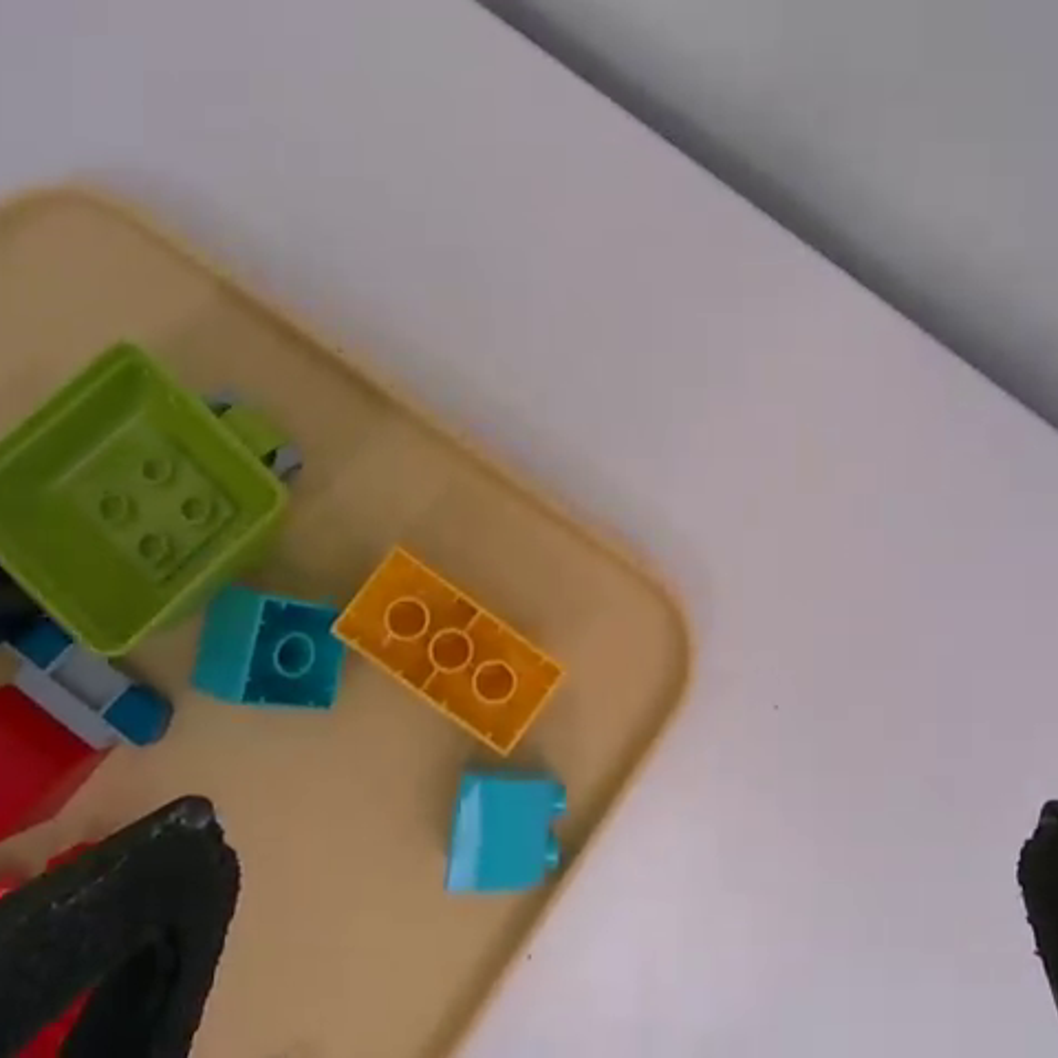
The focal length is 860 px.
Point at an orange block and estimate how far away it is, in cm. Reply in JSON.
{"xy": [450, 651], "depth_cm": 26.2}
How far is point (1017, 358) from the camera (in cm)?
33.5
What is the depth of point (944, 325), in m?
0.344
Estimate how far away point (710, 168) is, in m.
0.336
